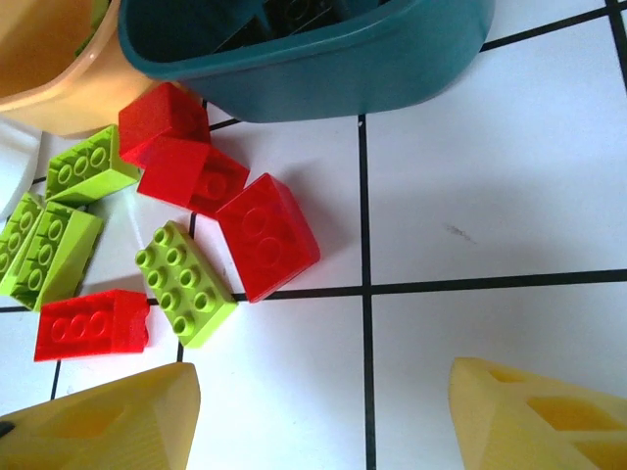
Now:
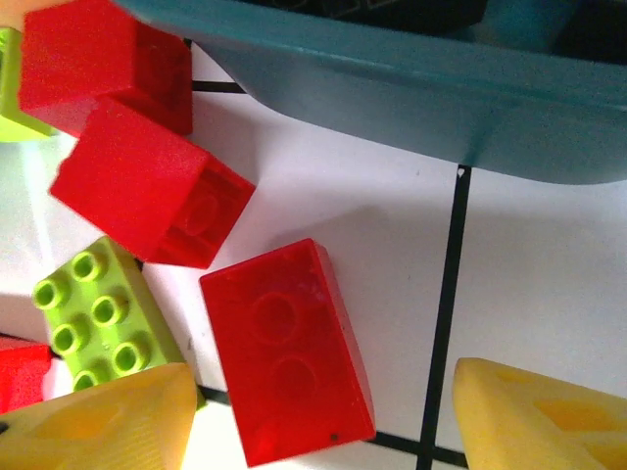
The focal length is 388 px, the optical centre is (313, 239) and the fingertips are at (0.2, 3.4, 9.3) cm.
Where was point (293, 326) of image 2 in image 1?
[265, 222]
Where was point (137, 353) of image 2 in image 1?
[192, 274]
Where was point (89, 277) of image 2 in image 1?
[163, 241]
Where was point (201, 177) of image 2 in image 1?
[208, 159]
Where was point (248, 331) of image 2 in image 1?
[243, 233]
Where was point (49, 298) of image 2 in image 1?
[143, 259]
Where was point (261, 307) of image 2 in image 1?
[248, 218]
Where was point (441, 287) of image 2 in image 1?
[359, 189]
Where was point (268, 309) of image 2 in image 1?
[252, 218]
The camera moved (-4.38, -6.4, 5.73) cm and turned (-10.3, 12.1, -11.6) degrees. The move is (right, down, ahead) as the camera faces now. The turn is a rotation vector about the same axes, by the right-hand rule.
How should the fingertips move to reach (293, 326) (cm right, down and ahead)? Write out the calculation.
Match in image 1: (265, 222)
Lens distortion: small
Without the rotation = (265, 222) rotated by (10.3, -12.1, 11.6) degrees = (188, 129)
Shift in y = 129 - 326 = -197 px
Pixels from centre = 129 - 239 = -110 px
Depth = (focal length * move down - pixels from centre * move ahead) / shift = (388 * (-6.4) - (-110) * 5.73) / (-197) = (-2483.2 - (-630.3)) / (-197) = -1852.9 / (-197) = 9.4 cm
Right of the camera = (x - centre x) * depth / focal length = (293 - 313) * 9.4 / 388 = -0.5 cm
Down from the camera = (y - centre y) * depth / focal length = (326 - 239) * 9.4 / 388 = 2.1 cm
Offset = (right, down, depth) - fingertips = (-0.5, 2.1, 9.4) - (0.2, 3.4, 9.3) = (-0.7, -1.3, 0.1) cm
If I closed now, would that point be between the fingertips? maybe
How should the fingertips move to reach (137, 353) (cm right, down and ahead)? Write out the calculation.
Match in image 1: (192, 274)
Lens distortion: small
Without the rotation = (192, 274) rotated by (10.3, -12.1, 11.6) degrees = (96, 168)
Shift in y = 168 - 353 = -185 px
Pixels from centre = 168 - 239 = -71 px
Depth = (focal length * move down - pixels from centre * move ahead) / shift = (388 * (-6.4) - (-71) * 5.73) / (-185) = (-2483.2 - (-406.83)) / (-185) = -2076.37 / (-185) = 11.2 cm
Right of the camera = (x - centre x) * depth / focal length = (137 - 313) * 11.2 / 388 = -5.1 cm
Down from the camera = (y - centre y) * depth / focal length = (353 - 239) * 11.2 / 388 = 3.3 cm
Offset = (right, down, depth) - fingertips = (-5.1, 3.3, 11.2) - (0.2, 3.4, 9.3) = (-5.3, -0.1, 1.9) cm
If I closed now, would that point be between the fingertips? no
